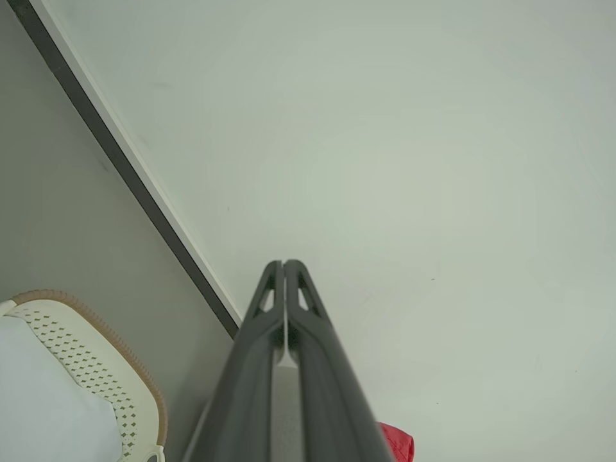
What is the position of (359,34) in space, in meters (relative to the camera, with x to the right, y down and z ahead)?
(0.086, -0.329, 0.540)

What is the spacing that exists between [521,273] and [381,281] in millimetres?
325

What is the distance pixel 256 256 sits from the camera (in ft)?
2.583

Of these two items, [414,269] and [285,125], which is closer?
[285,125]

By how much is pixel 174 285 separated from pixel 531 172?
0.830m

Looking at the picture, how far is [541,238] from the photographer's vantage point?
0.726 metres

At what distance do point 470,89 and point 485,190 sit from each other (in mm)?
207

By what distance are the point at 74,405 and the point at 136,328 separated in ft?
0.707

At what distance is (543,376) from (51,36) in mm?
1498

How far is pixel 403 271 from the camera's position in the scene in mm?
786

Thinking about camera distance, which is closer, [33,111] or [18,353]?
[18,353]

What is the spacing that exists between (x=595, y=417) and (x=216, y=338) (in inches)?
50.83

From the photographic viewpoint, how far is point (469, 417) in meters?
1.092

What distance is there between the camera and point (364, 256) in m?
0.771

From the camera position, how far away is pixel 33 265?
448mm

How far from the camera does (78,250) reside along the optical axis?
1.752 ft

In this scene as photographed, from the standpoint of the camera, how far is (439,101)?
592 mm

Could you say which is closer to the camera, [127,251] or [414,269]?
[127,251]

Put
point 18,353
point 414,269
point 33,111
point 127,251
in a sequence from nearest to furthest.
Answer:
point 18,353 → point 33,111 → point 127,251 → point 414,269

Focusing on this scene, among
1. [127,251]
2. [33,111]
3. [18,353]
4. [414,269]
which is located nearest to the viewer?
[18,353]

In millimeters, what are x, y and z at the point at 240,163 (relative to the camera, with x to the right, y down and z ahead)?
(-143, -143, 664)

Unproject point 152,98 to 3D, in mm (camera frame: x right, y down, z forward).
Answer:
(-308, -264, 600)

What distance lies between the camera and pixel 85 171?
595 millimetres
